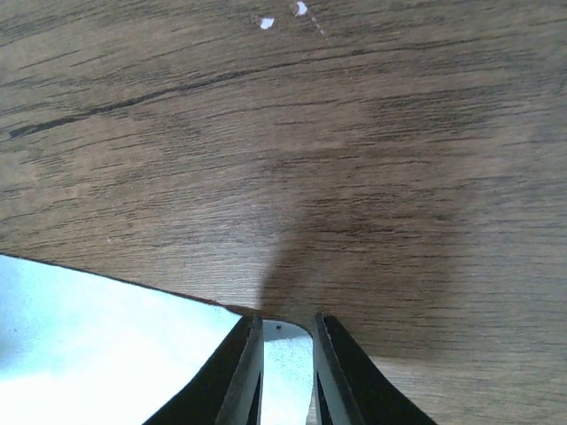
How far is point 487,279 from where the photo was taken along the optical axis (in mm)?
82

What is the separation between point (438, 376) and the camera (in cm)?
9.3

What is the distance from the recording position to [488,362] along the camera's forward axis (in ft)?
0.290

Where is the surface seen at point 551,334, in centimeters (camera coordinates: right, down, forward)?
(6.5, 2.9, 8.3)

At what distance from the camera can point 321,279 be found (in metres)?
0.092

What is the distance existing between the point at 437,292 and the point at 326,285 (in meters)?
0.028

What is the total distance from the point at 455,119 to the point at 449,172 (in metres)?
0.012

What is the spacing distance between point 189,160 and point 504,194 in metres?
0.076

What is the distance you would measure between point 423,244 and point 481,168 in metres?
0.021

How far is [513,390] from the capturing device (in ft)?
0.292

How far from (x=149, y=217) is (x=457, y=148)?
0.081 metres

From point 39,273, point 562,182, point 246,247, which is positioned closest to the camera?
point 562,182

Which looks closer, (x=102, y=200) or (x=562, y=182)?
(x=562, y=182)

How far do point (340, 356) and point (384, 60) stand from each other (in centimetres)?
6.3

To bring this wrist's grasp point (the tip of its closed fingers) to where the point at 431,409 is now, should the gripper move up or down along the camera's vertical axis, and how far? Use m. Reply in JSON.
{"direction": "down", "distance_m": 0.021}

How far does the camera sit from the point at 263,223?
0.091 meters

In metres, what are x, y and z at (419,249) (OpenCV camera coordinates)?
(0.033, 0.009, 0.084)

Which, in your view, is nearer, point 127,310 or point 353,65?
point 353,65

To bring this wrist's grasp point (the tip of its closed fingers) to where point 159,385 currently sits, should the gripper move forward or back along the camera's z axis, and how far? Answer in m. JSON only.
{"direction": "forward", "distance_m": 0.022}

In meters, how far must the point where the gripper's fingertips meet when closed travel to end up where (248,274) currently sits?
0.020

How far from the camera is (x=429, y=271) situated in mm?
85

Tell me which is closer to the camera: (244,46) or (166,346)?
(244,46)

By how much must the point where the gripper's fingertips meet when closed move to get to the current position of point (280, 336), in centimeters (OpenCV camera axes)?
(-0.2, 0.2, 0.5)

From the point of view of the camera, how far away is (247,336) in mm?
81

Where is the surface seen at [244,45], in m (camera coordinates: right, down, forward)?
(-0.009, -0.038, 0.079)

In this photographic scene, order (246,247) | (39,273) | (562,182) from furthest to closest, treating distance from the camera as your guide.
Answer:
(39,273), (246,247), (562,182)

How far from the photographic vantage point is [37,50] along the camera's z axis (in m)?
0.091
